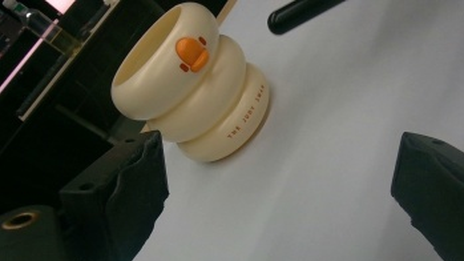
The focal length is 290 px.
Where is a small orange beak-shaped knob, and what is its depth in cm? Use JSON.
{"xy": [193, 53], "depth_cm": 18.6}
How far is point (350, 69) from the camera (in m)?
0.22
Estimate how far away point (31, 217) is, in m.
0.07
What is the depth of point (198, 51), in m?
0.19
